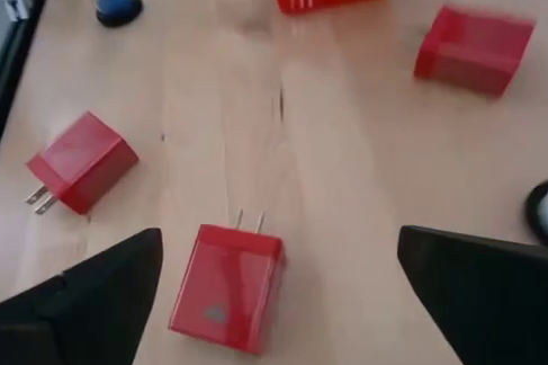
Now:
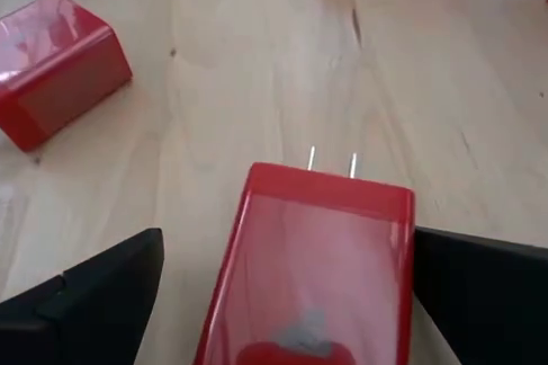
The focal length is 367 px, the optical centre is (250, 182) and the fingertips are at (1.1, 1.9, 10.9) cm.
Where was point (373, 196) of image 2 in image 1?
[261, 243]
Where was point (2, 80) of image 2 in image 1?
[65, 178]
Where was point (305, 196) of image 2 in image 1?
[227, 244]
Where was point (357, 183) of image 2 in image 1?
[255, 236]
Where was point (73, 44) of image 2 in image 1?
[101, 152]
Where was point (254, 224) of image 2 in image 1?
[199, 260]
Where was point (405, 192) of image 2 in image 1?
[275, 240]
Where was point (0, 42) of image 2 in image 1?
[61, 153]
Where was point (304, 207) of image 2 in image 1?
[226, 250]
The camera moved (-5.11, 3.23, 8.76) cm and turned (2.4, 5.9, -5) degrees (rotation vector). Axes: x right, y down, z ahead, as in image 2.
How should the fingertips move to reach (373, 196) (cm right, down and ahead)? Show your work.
In image 1: (261, 243)
Lens distortion: small
Without the rotation = (261, 243) rotated by (-2.4, -5.9, 5) degrees = (217, 258)
Disparity in x = 217 - 373 = -156 px
Pixels from centre = 217 - 250 = -33 px
Depth = (focal length * move right - pixels from centre * move ahead) / disparity = (367 * (-5.11) - (-33) * 8.76) / (-156) = (-1875.37 - (-289.08)) / (-156) = -1586.29 / (-156) = 10.2 cm
Right of the camera = (x - centre x) * depth / focal length = (373 - 250) * 10.2 / 367 = 3.4 cm
Down from the camera = (y - centre y) * depth / focal length = (196 - 182) * 10.2 / 367 = 0.4 cm
From the fingertips = (right, down, depth) - fingertips = (3.4, 0.4, 10.2) - (1.1, 1.9, 10.9) = (2.3, -1.5, -0.7) cm
Between the fingers? maybe
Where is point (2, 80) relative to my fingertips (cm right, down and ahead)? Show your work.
In image 1: (65, 178)
Lens distortion: small
Without the rotation = (65, 178) rotated by (-2.4, -5.9, 5) degrees = (15, 175)
Disparity in y = 175 - 80 = 95 px
Pixels from centre = 175 - 182 = -7 px
Depth = (focal length * move down - pixels from centre * move ahead) / disparity = (367 * 3.23 - (-7) * 8.76) / 95 = (1185.41 - (-61.32)) / 95 = 1246.73 / 95 = 13.1 cm
Right of the camera = (x - centre x) * depth / focal length = (2 - 250) * 13.1 / 367 = -8.9 cm
Down from the camera = (y - centre y) * depth / focal length = (80 - 182) * 13.1 / 367 = -3.6 cm
From the fingertips = (right, down, depth) - fingertips = (-8.9, -3.6, 13.1) - (1.1, 1.9, 10.9) = (-10.0, -5.5, 2.2) cm
Between the fingers? no
